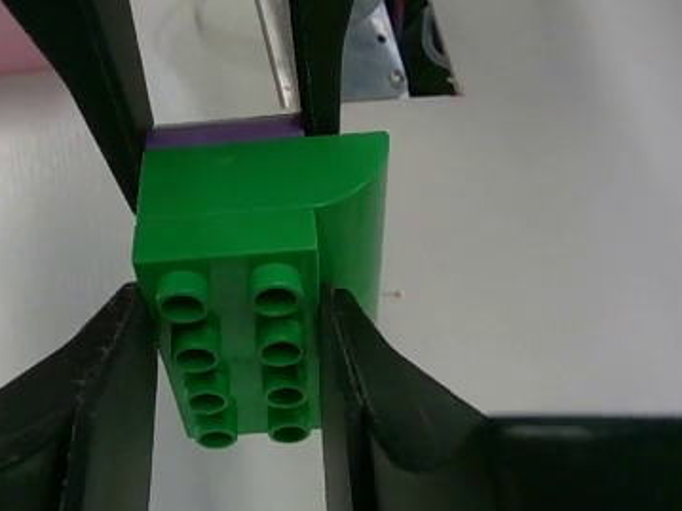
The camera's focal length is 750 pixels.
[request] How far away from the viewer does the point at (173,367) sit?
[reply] Approximately 145 millimeters
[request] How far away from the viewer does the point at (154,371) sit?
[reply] Approximately 134 millimeters
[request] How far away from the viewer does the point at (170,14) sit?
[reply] Approximately 429 millimeters
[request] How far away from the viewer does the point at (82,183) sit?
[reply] Approximately 384 millimeters
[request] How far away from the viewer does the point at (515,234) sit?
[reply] Approximately 487 millimeters
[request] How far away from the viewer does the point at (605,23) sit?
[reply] Approximately 572 millimeters
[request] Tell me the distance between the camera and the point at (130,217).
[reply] Approximately 390 millimeters
